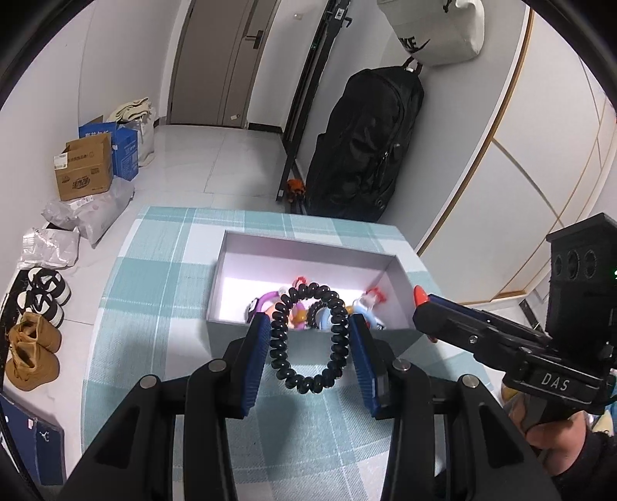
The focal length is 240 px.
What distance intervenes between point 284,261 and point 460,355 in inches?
9.93

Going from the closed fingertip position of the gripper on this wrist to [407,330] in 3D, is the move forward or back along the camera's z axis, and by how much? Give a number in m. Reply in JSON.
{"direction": "forward", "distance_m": 0.046}

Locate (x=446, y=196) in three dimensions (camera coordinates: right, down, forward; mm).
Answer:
(277, -133, 405)

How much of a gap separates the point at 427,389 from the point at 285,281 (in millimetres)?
203

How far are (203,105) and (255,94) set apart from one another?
1.755 feet

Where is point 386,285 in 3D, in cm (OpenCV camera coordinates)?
(8.9, 2.5, 25.6)

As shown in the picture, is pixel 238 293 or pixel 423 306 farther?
pixel 238 293

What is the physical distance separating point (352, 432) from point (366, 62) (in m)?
1.054

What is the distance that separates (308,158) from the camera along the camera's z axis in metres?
1.234

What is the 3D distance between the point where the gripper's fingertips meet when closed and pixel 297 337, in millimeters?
33

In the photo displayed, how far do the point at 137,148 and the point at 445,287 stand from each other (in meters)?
1.583

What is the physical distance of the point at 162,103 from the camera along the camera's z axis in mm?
1603

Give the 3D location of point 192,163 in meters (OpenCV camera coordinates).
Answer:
(-0.734, -0.632, 1.293)

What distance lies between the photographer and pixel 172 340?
0.571 feet

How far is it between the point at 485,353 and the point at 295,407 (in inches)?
5.69

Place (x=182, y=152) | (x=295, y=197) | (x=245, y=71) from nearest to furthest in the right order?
1. (x=295, y=197)
2. (x=182, y=152)
3. (x=245, y=71)

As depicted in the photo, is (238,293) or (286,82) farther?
(286,82)

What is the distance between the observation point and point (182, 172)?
1.193 meters

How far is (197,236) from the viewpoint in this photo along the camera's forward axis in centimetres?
27.5

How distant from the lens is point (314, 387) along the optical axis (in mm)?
102

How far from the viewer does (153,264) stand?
222 millimetres

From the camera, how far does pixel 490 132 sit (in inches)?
11.58

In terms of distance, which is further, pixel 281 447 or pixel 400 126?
pixel 400 126

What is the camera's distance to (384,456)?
0.143m

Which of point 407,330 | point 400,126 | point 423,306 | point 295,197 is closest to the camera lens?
point 423,306

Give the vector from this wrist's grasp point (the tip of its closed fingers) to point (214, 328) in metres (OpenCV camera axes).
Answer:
(-0.060, 0.008, 0.013)

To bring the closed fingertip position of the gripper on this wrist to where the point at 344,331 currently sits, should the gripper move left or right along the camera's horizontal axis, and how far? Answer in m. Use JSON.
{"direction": "right", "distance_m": 0.019}
